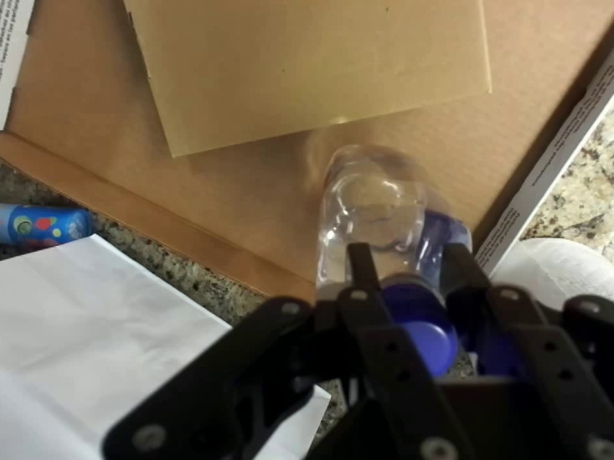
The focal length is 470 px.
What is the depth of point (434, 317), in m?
0.14
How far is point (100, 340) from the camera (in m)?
0.29
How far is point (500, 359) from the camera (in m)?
0.11
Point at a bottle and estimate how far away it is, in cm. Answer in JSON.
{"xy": [387, 211], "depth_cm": 19.6}
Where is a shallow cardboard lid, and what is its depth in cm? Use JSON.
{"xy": [226, 200], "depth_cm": 38.9}
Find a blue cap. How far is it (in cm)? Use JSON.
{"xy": [415, 307], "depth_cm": 14.7}
